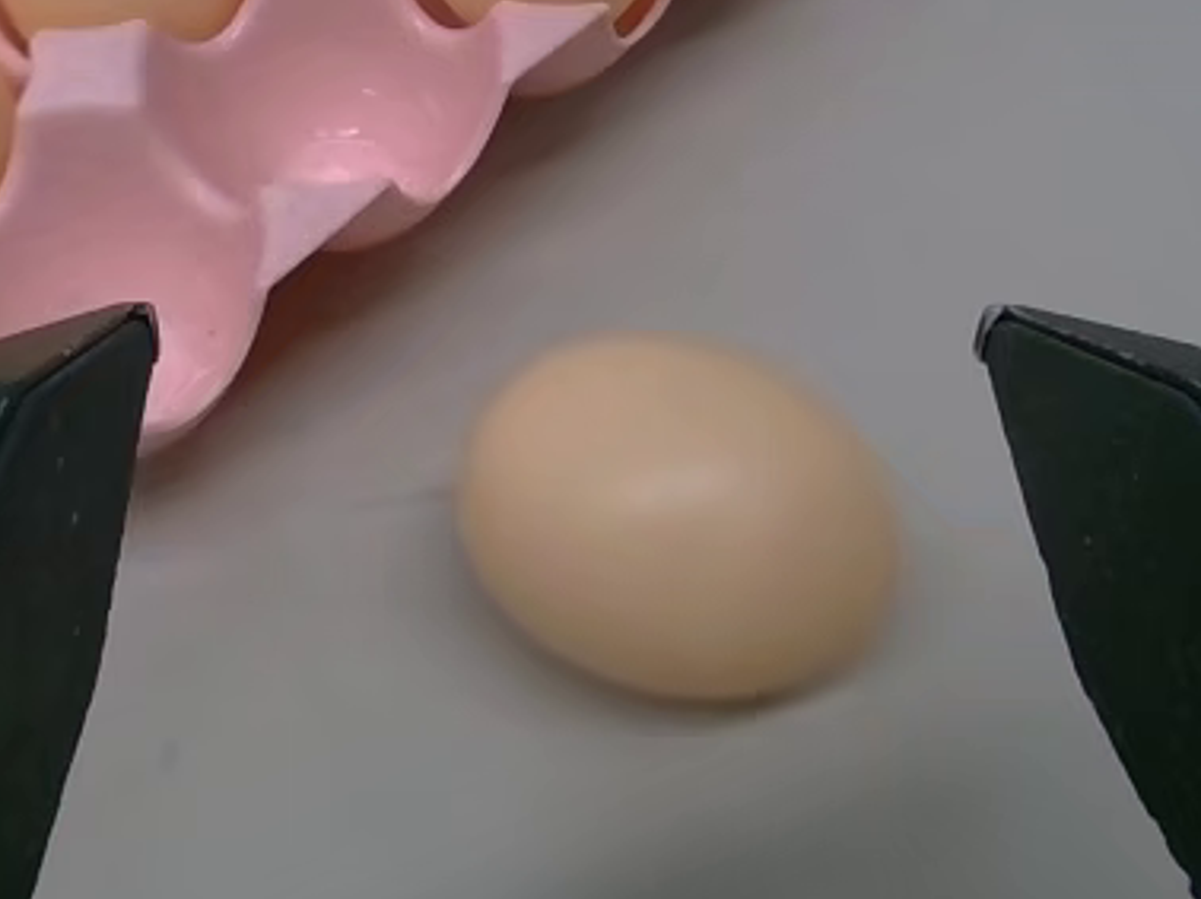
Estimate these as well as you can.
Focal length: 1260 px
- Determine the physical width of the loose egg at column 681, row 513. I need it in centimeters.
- 4.8 centimeters.
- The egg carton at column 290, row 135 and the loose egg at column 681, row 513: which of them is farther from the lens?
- The egg carton.
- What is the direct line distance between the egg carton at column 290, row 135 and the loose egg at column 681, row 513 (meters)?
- 0.088 meters.
